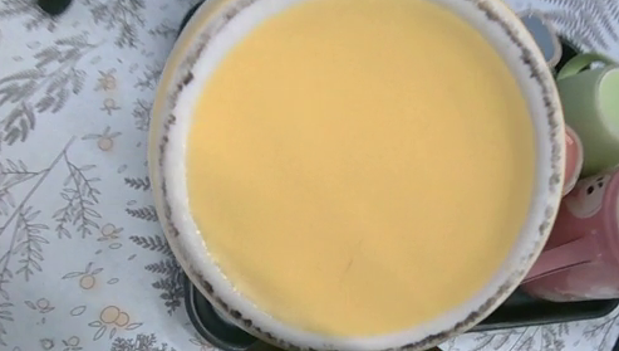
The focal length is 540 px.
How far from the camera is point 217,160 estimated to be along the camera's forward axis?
7.5 centimetres

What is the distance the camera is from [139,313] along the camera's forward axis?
337mm

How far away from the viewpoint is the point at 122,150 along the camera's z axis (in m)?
0.36

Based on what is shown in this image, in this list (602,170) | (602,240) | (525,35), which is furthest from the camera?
(602,170)

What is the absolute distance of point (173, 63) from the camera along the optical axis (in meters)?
0.07

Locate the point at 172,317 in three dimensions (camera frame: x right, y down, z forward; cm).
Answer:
(-8.6, 9.0, 34.1)

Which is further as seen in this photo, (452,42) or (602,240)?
(602,240)

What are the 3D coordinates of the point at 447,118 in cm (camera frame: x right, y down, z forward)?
(1.9, -0.8, 7.3)

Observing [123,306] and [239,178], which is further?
[123,306]

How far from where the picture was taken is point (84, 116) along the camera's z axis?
36.3 cm

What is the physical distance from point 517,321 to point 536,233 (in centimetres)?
33.9

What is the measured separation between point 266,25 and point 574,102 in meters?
0.34

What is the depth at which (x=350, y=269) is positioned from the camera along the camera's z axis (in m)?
0.08

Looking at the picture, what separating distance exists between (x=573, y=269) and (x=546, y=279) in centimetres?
3.1

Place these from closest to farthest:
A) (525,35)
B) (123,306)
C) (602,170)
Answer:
(525,35)
(123,306)
(602,170)

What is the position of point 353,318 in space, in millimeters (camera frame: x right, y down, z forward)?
(6, 21, 77)

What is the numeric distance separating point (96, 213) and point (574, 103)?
321 millimetres

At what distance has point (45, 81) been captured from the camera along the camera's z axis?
0.36 meters

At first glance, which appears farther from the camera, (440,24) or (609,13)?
(609,13)

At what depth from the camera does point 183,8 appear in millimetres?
400

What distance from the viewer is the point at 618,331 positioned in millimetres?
424

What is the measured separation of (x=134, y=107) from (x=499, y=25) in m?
0.33
